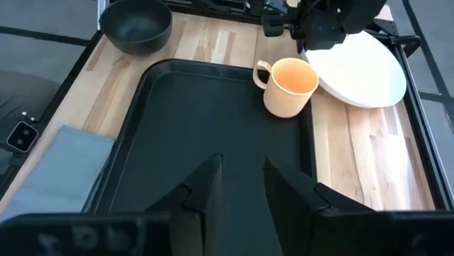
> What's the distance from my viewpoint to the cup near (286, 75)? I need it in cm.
44.7
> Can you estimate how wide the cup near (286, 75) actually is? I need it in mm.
97
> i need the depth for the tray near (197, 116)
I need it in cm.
46.3
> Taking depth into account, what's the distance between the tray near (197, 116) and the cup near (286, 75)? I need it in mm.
190
